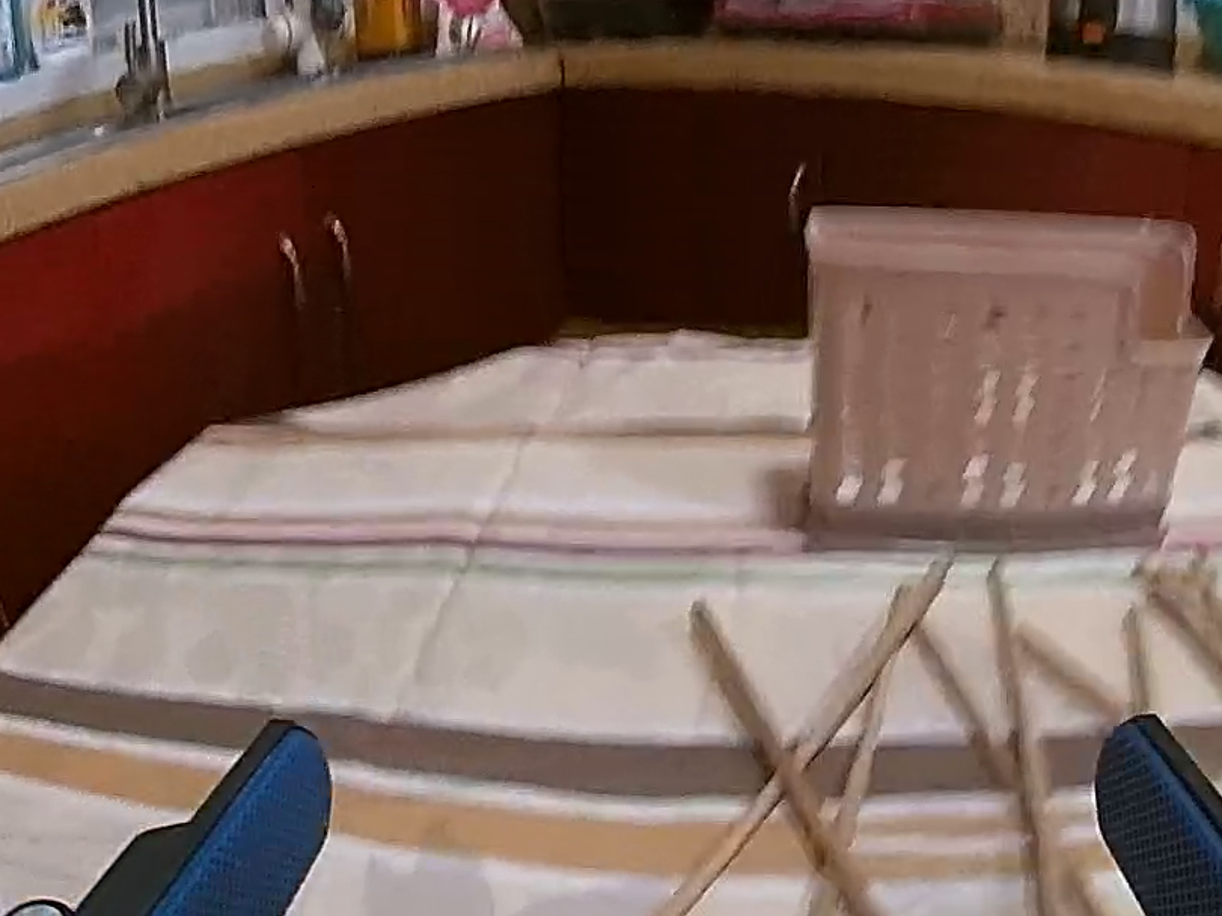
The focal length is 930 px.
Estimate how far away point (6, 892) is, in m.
0.242
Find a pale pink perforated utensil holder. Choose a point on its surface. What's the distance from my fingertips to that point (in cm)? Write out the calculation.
Where the fingertips would meet: at (716, 713), depth ≈ 13.1 cm
Pale pink perforated utensil holder: at (1004, 371), depth ≈ 38.5 cm
Ahead = object depth - fingertip depth = 38.5 - 13.1 = 25.4 cm
Right of the fingertips ≈ 12.3 cm
Down from the fingertips ≈ -7.7 cm
Straight-line distance = √(ahead² + right² + down²) = √(25.4² + 12.3² + (-7.7)²) = 29.3 cm
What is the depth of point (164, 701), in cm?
34.1
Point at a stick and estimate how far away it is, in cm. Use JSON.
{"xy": [837, 867], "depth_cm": 27.9}
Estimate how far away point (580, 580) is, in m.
0.419
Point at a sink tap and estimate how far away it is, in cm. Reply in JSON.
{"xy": [142, 91], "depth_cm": 95.7}
